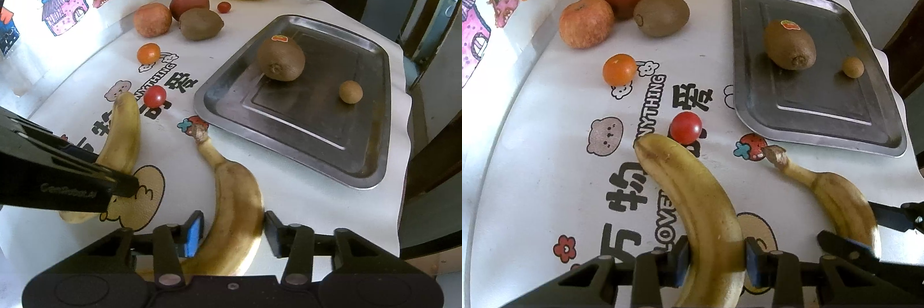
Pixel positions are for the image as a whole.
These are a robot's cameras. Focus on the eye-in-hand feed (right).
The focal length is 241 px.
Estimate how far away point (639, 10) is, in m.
0.196
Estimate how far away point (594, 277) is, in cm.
7.3
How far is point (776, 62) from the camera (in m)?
0.220
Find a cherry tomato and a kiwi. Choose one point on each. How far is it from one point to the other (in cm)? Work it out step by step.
Cherry tomato: at (685, 127), depth: about 17.8 cm
Kiwi: at (661, 14), depth: about 20.0 cm
Gap in the image plane: about 13.9 cm
Depth gap = 20.0 - 17.8 = 2.2 cm
Straight-line distance = sqrt(gap in the image plane^2 + depth gap^2) = sqrt(13.9^2 + 2.2^2) = 14.1 cm
